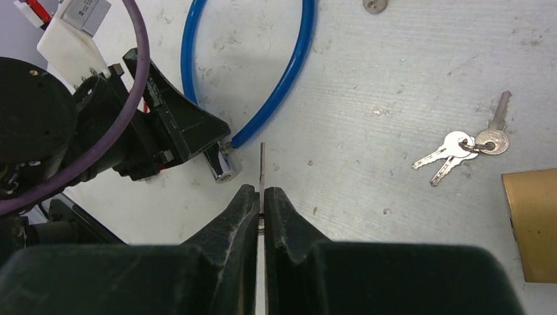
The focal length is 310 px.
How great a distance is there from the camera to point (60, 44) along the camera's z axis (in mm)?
228

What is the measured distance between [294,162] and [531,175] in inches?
6.86

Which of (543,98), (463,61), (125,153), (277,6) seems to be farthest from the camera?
(277,6)

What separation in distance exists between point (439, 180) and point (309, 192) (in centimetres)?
10.7

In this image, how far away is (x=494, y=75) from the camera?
0.217m

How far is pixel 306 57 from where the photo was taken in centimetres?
29.4

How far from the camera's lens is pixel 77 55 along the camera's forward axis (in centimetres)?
23.1

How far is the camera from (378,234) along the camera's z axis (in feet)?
0.829

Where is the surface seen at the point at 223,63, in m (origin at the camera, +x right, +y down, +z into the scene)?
(-0.063, -0.107, 0.350)

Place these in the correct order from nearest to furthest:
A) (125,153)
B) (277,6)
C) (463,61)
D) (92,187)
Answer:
(463,61) → (125,153) → (277,6) → (92,187)

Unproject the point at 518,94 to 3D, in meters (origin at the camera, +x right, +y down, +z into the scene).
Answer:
(0.160, -0.042, 0.209)

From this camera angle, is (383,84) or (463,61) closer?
(463,61)

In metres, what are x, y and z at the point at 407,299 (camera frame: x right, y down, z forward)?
(0.013, 0.014, 0.031)

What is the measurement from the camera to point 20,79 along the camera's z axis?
14.3 cm

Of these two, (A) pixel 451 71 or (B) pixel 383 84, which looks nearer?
(A) pixel 451 71

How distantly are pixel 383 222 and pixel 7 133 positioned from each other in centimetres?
24.6

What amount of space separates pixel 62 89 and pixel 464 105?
256mm

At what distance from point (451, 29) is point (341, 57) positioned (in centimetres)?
8.6

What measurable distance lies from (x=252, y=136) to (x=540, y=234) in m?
0.234

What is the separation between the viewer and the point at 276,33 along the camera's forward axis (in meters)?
0.313

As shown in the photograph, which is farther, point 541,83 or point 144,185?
point 144,185

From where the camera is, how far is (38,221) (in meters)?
0.559

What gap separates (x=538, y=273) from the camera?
188 millimetres
